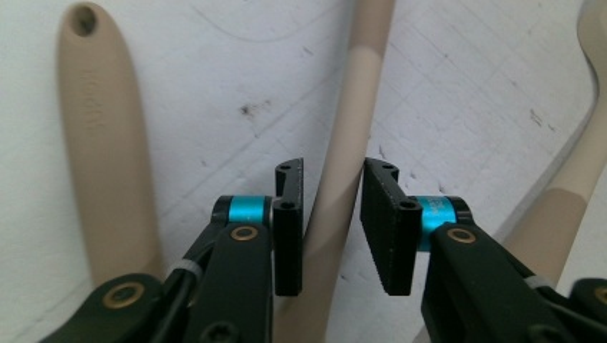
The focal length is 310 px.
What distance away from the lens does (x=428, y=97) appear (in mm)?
146

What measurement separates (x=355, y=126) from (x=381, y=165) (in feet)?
0.053

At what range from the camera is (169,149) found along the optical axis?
0.370 ft

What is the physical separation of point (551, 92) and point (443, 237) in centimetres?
15.5

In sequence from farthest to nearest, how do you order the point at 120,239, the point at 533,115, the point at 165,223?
the point at 533,115
the point at 165,223
the point at 120,239

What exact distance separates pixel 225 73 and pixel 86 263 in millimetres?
83

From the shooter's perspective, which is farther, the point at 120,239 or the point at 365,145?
the point at 365,145

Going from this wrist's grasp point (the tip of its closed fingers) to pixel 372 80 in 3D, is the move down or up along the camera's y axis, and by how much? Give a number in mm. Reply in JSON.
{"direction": "up", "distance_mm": 39}

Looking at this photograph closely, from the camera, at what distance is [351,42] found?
0.123m

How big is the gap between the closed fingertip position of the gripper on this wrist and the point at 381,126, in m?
0.042

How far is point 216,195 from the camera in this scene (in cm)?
11.1

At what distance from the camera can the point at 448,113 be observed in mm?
146

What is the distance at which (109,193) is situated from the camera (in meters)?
0.083

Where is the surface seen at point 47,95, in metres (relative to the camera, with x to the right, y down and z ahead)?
(-0.091, -0.027, 0.110)

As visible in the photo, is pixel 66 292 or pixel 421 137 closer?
pixel 66 292

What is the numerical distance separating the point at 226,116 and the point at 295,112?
0.091ft

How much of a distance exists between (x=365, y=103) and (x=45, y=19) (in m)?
0.126

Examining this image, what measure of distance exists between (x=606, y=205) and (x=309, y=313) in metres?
0.159

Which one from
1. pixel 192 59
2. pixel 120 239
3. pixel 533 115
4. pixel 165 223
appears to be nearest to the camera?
pixel 120 239

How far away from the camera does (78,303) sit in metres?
0.093

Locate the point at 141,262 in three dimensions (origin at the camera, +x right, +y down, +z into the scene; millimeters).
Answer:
(-43, 25, 83)

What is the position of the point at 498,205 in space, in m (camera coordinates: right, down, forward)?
(0.087, 0.016, 0.136)

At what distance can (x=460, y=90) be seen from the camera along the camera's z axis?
5.97 inches

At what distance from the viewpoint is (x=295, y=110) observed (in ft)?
0.422

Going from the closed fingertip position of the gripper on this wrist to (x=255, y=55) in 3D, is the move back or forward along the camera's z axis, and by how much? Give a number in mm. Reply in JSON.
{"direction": "forward", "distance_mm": 20}

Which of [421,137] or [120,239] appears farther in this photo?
[421,137]

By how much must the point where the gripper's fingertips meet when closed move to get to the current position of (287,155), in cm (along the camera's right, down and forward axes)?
(-1.7, -1.2, 1.0)
